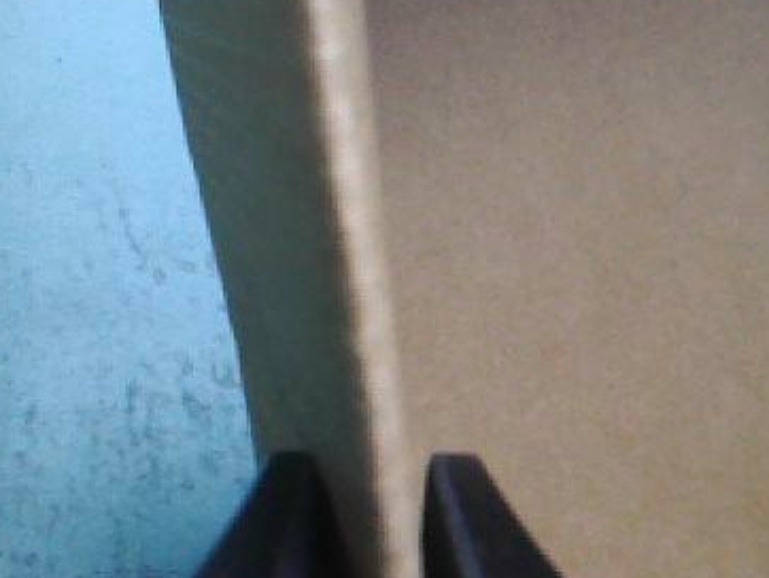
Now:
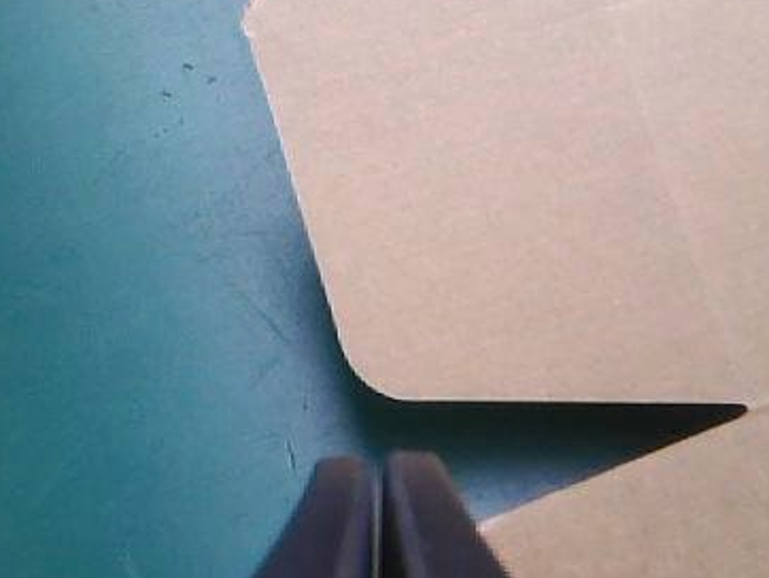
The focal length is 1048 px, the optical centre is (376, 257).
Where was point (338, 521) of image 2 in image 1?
on the gripper
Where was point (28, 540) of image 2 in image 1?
out of view
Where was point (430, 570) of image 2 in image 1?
on the gripper
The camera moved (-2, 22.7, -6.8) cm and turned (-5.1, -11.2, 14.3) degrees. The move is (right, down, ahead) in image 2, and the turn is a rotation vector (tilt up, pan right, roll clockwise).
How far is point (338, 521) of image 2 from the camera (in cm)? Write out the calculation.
Same point in image 1: it moves with the camera, so can't triangulate
Estimated depth: about 9.8 cm
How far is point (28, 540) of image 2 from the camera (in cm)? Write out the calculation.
Same point in image 1: out of view, so can't triangulate
Estimated depth: about 30.4 cm
